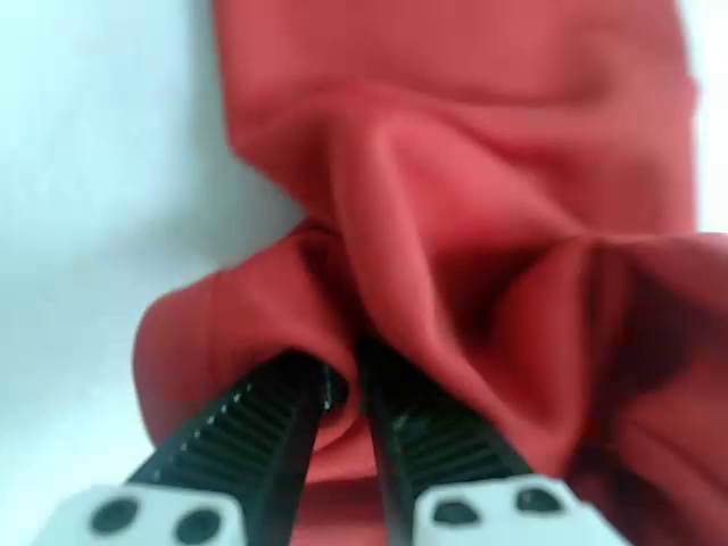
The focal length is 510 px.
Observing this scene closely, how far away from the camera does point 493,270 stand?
0.467 ft

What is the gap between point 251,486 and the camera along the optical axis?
0.082 meters

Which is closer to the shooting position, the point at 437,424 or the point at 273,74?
the point at 437,424

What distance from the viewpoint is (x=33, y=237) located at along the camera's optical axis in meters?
0.129

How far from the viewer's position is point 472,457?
0.086 m

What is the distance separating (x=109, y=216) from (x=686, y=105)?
0.536 feet

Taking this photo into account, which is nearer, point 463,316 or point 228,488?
point 228,488

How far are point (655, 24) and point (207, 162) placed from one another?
131mm

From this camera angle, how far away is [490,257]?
0.464ft

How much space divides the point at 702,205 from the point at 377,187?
0.115 meters

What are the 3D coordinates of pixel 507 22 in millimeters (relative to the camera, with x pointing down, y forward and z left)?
(-68, 140, -36)

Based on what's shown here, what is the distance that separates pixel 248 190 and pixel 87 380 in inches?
2.60

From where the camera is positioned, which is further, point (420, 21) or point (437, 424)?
point (420, 21)

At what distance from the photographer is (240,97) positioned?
130 millimetres

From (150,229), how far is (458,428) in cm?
9.3

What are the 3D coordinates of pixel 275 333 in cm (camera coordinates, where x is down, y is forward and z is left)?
(1.4, 12.0, 2.3)

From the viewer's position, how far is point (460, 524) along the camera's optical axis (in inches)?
2.87

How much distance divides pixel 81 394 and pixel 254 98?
0.090 m

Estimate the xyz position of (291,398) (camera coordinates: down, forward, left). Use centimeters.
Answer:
(2.6, 10.5, 1.7)

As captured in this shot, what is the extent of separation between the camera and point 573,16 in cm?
14.3

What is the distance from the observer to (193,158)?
0.134m
